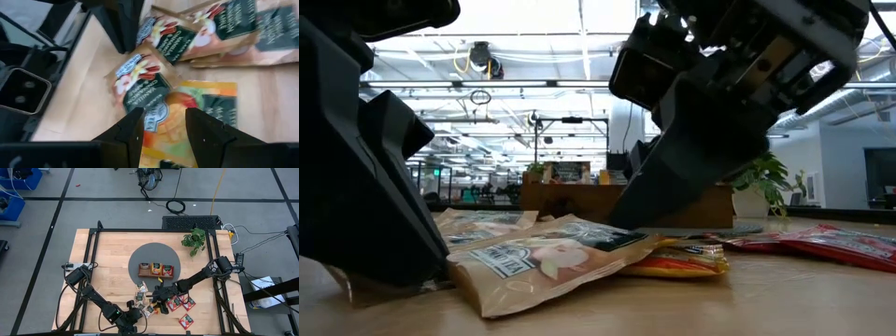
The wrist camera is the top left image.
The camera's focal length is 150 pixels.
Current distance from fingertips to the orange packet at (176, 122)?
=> approximately 0.5 inches
